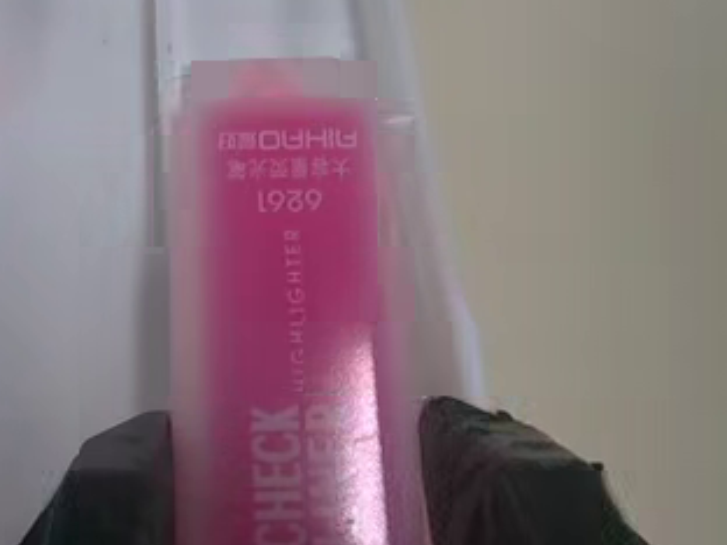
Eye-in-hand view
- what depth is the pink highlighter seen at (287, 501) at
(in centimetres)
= 8.9
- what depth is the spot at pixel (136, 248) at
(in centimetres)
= 14.3
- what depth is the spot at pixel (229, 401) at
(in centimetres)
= 9.4
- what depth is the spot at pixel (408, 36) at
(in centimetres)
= 16.6
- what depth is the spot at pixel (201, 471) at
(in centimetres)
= 9.1
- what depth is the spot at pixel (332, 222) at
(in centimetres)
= 10.5
